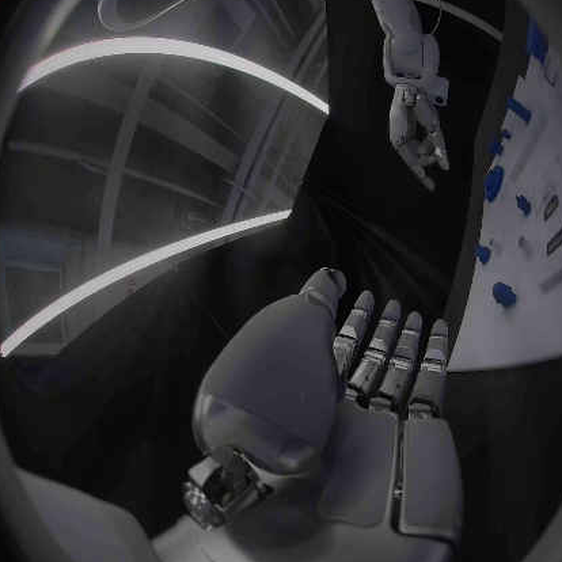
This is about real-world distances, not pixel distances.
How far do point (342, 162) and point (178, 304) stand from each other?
4.215 ft

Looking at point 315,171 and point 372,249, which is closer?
point 372,249

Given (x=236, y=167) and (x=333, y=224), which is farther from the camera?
(x=236, y=167)

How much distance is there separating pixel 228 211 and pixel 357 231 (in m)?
2.042

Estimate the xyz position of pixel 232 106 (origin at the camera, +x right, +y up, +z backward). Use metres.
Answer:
(-0.617, 1.663, -1.841)

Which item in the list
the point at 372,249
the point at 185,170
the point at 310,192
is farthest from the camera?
the point at 185,170

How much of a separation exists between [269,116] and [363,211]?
2039mm

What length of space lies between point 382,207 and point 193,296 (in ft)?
3.792

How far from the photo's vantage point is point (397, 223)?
3.302 ft

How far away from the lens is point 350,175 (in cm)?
119.8

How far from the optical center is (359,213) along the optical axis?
1154 mm

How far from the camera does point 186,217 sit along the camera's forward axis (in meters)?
2.151

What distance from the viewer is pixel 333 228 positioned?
1.108 meters

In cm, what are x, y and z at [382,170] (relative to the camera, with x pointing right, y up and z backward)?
(66.8, 60.7, -105.5)

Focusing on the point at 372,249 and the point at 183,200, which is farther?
the point at 183,200

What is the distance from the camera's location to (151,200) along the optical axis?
66.53 inches

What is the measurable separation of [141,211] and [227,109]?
132.3cm

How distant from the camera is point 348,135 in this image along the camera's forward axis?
1.185 meters

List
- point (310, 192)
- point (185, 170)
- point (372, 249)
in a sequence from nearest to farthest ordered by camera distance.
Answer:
1. point (372, 249)
2. point (310, 192)
3. point (185, 170)

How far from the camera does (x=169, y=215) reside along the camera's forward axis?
1.957 metres

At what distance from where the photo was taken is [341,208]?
1216 mm

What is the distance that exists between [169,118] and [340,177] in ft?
5.412

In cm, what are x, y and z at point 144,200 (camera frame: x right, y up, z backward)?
(-146.2, 68.0, -163.3)
